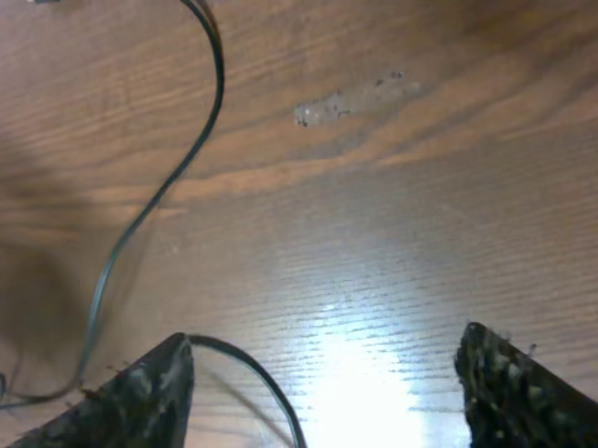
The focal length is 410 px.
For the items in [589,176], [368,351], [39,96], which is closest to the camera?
[589,176]

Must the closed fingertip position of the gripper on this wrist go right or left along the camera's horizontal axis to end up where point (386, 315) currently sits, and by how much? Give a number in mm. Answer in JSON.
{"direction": "right", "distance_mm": 54}

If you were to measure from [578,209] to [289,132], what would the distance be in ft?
0.593

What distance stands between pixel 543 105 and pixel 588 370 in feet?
0.515

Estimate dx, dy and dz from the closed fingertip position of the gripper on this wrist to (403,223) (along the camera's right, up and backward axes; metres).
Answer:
(0.063, 0.035, -0.160)

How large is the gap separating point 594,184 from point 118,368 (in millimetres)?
371

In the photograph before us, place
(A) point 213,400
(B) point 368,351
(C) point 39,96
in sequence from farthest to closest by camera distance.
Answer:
(C) point 39,96 → (A) point 213,400 → (B) point 368,351

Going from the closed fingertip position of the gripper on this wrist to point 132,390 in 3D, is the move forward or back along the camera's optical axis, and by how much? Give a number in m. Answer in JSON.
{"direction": "back", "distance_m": 0.028}

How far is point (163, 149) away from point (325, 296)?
0.162 metres

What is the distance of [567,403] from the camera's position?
0.203 ft

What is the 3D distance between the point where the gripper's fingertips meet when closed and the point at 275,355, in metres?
0.211

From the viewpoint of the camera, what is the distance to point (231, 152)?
0.289 metres

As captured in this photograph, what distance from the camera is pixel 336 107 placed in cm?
26.0

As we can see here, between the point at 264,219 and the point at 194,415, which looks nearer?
the point at 264,219

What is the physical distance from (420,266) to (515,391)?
0.189 metres

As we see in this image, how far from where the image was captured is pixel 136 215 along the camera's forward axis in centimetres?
32.1

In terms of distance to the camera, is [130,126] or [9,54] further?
[9,54]

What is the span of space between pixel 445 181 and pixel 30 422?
0.429 meters

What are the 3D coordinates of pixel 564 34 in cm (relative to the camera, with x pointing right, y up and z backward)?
(14.6, 10.5, -21.4)

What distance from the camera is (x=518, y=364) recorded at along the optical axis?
0.245 feet

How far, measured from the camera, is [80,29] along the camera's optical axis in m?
0.319

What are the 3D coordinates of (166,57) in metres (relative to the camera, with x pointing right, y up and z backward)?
(-0.097, 0.121, -0.297)

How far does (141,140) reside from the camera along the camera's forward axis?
31.2 cm

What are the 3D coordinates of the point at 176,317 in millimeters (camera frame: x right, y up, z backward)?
(-96, -74, -321)

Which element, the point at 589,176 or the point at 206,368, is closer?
the point at 589,176

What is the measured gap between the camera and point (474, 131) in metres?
0.235

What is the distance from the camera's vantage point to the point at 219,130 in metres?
0.289
